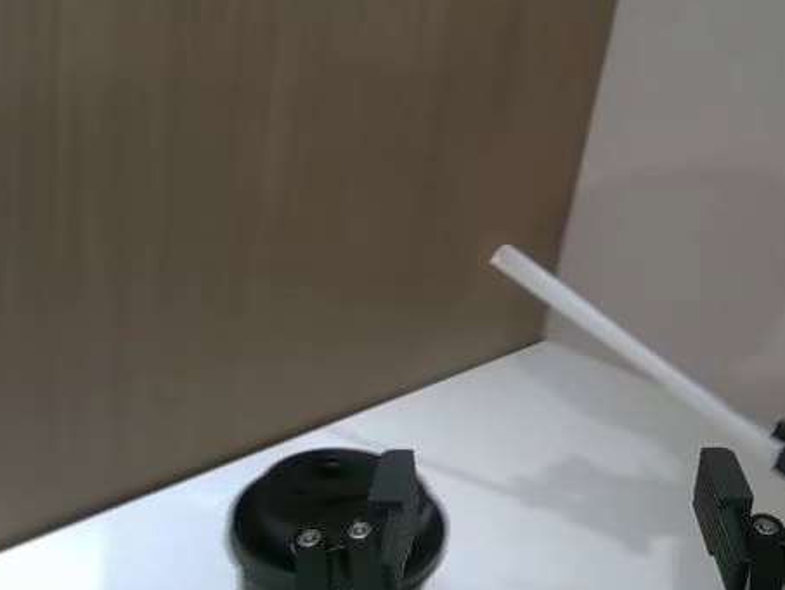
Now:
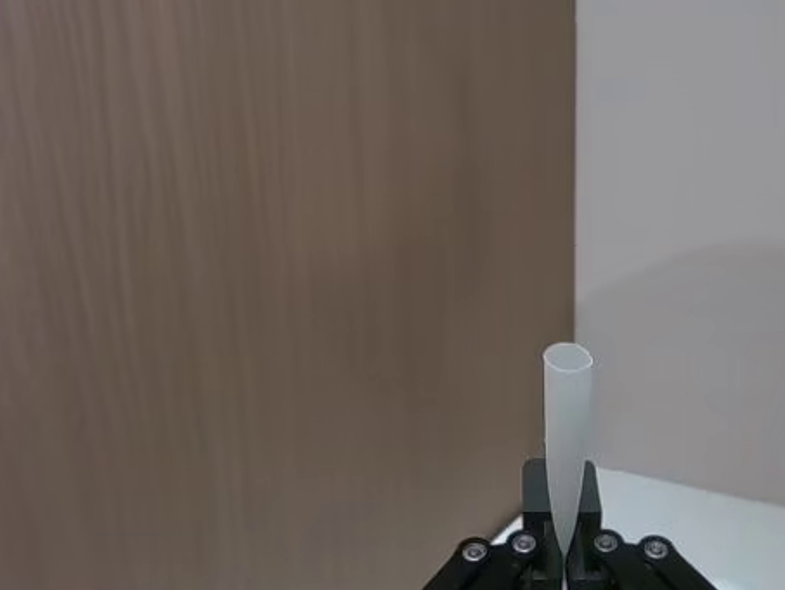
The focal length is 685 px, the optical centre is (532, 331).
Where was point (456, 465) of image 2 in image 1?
[444, 290]
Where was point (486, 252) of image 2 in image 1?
[511, 108]
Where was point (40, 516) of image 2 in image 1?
[132, 165]
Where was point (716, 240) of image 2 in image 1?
[713, 155]
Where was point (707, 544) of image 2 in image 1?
[645, 414]
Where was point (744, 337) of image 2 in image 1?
[717, 248]
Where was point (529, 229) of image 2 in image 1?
[551, 104]
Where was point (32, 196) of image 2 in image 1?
out of view
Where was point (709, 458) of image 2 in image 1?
[662, 354]
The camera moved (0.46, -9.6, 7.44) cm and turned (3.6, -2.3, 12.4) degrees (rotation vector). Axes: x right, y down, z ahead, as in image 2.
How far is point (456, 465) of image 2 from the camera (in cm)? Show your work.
In image 1: (444, 290)
Lens distortion: small
Without the rotation = (444, 290) rotated by (-3.6, 2.3, -12.4) degrees = (470, 350)
Parallax in y = 350 - 465 = -115 px
Pixels from centre = 350 - 331 = 19 px
Depth = (focal length * move down - pixels from centre * move ahead) / parallax = (685 * (-9.6) - 19 * 7.44) / (-115) = (-6576 - 141.36) / (-115) = -6717.36 / (-115) = 58.4 cm
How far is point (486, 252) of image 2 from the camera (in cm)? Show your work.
In image 1: (511, 108)
Lens distortion: small
Without the rotation = (511, 108) rotated by (-3.6, 2.3, -12.4) degrees = (497, 161)
Parallax in y = 161 - 252 = -91 px
Pixels from centre = 161 - 331 = -170 px
Depth = (focal length * move down - pixels from centre * move ahead) / parallax = (685 * (-9.6) - (-170) * 7.44) / (-91) = (-6576 - (-1264.8)) / (-91) = -5311.2 / (-91) = 58.4 cm
